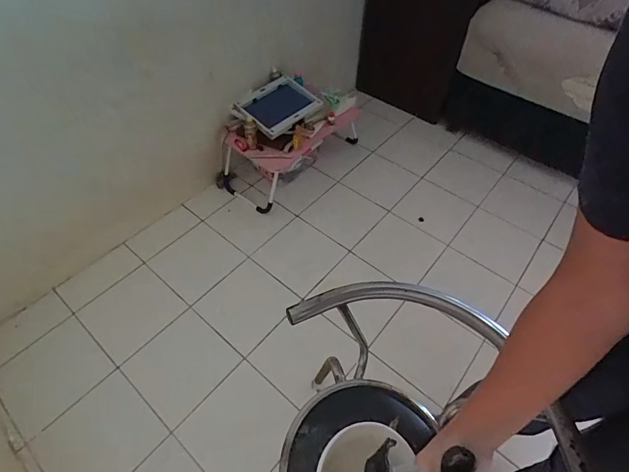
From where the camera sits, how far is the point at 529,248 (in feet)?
5.544

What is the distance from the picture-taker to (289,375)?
4.239ft

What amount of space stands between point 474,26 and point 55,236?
7.045 feet

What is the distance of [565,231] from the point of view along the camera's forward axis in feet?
5.769

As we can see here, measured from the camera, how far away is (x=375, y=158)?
2143 millimetres

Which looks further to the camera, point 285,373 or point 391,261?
point 391,261

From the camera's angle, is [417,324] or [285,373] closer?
[285,373]

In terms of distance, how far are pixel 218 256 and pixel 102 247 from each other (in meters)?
0.501

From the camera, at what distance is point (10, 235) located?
4.315ft

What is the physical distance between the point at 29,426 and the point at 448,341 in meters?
1.615

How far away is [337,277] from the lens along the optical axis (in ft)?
5.095

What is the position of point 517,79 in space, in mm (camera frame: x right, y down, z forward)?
(987, -761, 1753)

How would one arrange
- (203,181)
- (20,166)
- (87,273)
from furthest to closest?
1. (203,181)
2. (87,273)
3. (20,166)

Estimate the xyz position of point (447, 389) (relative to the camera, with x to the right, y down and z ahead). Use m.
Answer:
(0.581, 0.671, 1.575)

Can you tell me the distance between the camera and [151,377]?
137.1 centimetres

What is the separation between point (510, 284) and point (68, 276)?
1909 mm

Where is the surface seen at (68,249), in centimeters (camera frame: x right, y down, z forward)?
(-101.0, 5.6, 148.4)

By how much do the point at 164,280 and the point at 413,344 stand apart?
1.147m

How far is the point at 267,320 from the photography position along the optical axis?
1.618 metres

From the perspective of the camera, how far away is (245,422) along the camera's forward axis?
119.0cm

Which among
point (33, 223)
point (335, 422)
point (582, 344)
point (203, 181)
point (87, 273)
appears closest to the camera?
point (582, 344)

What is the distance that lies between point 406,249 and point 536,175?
95.0cm

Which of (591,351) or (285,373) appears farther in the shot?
(285,373)
